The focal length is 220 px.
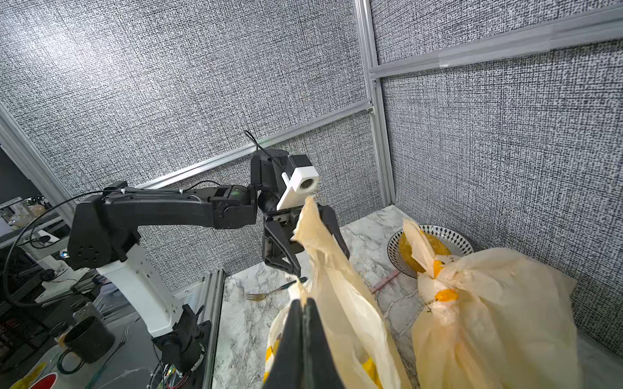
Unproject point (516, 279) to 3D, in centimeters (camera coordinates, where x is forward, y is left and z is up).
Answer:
(30.0, -29.4, -11.6)

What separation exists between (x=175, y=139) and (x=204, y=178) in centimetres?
14.2

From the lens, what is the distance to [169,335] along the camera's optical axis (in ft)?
1.63

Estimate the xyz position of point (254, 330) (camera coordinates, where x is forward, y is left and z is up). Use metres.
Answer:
(0.597, 0.136, -0.362)

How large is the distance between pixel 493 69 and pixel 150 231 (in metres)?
1.03

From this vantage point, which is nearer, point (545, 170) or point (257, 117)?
point (545, 170)

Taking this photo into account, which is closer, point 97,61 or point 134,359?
point 97,61

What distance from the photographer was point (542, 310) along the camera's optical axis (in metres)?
0.28

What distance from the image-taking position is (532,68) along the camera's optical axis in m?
0.36

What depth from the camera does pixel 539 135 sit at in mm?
385

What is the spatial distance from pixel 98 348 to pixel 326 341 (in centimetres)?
94.6

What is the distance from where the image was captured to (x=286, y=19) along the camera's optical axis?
0.66m

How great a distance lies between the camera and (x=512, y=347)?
0.28 metres

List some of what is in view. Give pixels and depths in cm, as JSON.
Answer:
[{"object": "patterned plate", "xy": [448, 238], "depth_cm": 62.7}]

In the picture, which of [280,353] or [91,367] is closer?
[280,353]

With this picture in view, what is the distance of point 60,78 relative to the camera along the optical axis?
0.57 m

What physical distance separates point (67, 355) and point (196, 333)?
15.92 inches

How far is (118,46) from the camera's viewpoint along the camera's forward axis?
1.914ft
